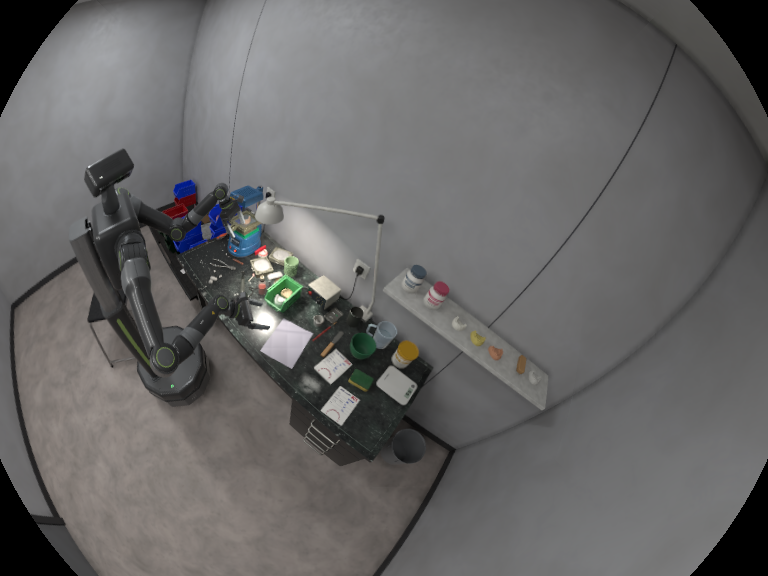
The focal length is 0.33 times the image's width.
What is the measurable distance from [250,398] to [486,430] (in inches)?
62.56

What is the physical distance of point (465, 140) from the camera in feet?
2.431

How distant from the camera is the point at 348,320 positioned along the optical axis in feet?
4.133

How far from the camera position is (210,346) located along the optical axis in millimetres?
1580

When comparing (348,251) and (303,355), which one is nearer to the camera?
(303,355)

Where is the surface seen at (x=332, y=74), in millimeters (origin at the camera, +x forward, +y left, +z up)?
(830, 229, 950)

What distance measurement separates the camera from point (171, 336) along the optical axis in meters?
1.254

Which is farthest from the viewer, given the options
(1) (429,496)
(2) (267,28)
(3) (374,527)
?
(1) (429,496)

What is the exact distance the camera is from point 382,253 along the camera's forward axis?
116.2 cm

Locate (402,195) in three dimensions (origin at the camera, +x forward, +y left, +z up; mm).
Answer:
(972, -74, 372)

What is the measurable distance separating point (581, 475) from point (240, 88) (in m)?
2.661

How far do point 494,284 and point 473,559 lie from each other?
1.216m

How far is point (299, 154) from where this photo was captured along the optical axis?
3.733 ft

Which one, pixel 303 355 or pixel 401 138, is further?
pixel 303 355

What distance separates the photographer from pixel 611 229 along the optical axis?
0.592 m

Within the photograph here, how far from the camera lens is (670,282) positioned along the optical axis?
49.6 centimetres

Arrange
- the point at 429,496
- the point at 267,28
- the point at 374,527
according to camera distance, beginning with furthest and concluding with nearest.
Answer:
the point at 429,496, the point at 374,527, the point at 267,28

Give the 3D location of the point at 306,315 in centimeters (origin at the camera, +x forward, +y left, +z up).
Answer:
(122.6, 38.9, -13.8)

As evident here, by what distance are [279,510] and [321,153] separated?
2021mm

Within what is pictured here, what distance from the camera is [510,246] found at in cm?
83.5

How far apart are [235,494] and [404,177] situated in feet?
6.400

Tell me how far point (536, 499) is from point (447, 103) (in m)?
1.545

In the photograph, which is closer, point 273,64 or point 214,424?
point 273,64
